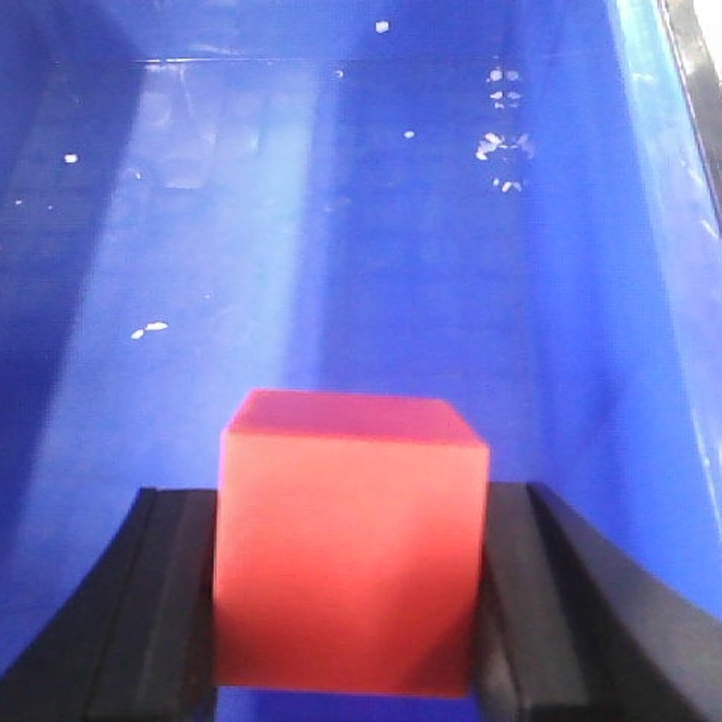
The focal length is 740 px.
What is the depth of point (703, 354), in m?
0.197
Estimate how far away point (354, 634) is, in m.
0.092
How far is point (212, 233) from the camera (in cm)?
43.7
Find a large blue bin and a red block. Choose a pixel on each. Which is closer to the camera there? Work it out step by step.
Large blue bin: pixel (140, 211), depth ~ 44.8 cm
Red block: pixel (355, 495), depth ~ 8.9 cm
Comparison: 8.9 < 44.8
Answer: red block
